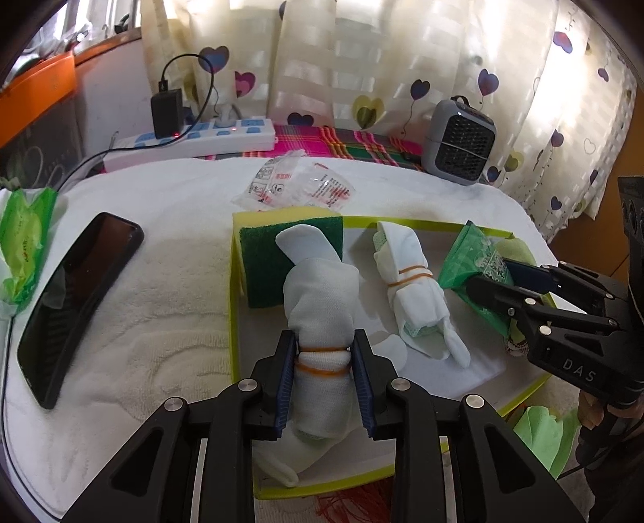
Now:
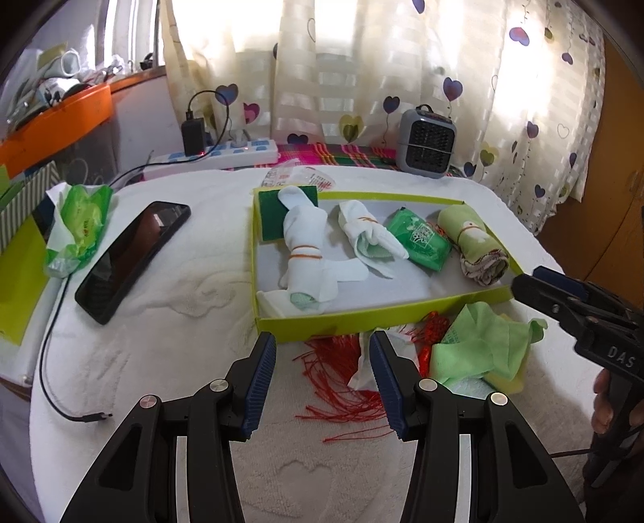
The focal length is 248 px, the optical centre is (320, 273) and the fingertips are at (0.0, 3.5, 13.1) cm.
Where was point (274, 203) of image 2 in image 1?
[268, 249]
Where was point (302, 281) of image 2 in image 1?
[320, 417]
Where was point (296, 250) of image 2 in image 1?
[310, 357]
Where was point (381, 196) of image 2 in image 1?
[424, 223]
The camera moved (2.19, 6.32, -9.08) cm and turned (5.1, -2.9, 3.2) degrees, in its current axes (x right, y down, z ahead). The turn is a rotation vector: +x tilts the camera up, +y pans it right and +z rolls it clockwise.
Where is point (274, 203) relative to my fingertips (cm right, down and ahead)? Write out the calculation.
Match in image 1: (268, 249)
Lens distortion: small
With the camera's turn undone = (268, 249) rotated by (-5.1, 2.9, -3.2) degrees = (281, 274)
Shift in y = 274 - 203 = 71 px
Pixels from centre = 274 - 273 = 1 px
Depth = (focal length * move down - pixels from centre * move ahead) / shift = (248 * 6.32 - 1 * (-9.08)) / 71 = (1567.36 - (-9.08)) / 71 = 1576.44 / 71 = 22.2 cm
Right of the camera ≈ -4.4 cm
Down from the camera ≈ -6.5 cm
Offset = (right, down, depth) - fingertips = (-4.4, -6.5, 22.2) - (0.0, 3.5, 13.1) = (-4.4, -10.0, 9.1) cm
Between the fingers? no
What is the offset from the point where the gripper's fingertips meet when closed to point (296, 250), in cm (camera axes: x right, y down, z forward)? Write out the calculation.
Match in image 1: (310, 357)
Lens distortion: small
With the camera's turn undone = (310, 357) rotated by (-5.1, 2.9, -3.2) degrees = (328, 382)
Shift in y = 382 - 250 = 132 px
Pixels from centre = 382 - 273 = 109 px
Depth = (focal length * move down - pixels from centre * move ahead) / shift = (248 * 6.32 - 109 * (-9.08)) / 132 = (1567.36 - (-989.72)) / 132 = 2557.08 / 132 = 19.4 cm
Right of the camera = (x - centre x) * depth / focal length = (296 - 320) * 19.4 / 248 = -1.9 cm
Down from the camera = (y - centre y) * depth / focal length = (250 - 273) * 19.4 / 248 = -1.8 cm
Offset = (right, down, depth) - fingertips = (-1.9, -1.8, 19.4) - (0.0, 3.5, 13.1) = (-1.9, -5.3, 6.3) cm
Between the fingers? no
